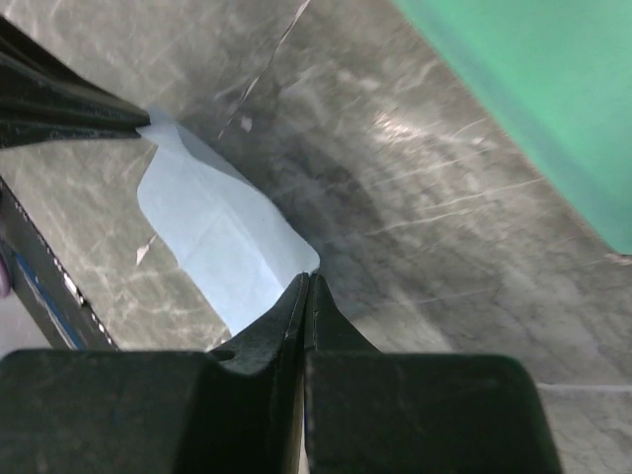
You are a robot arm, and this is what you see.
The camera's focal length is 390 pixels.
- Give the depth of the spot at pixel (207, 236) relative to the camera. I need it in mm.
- About 226 millimetres.
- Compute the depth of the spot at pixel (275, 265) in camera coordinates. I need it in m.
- About 0.203 metres.
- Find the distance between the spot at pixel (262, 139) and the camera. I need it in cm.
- About 18.3 centimetres.
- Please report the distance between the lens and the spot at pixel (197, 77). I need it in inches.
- About 7.5 inches.
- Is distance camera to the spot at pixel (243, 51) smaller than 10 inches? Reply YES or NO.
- YES.
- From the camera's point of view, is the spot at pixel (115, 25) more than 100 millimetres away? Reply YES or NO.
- YES.
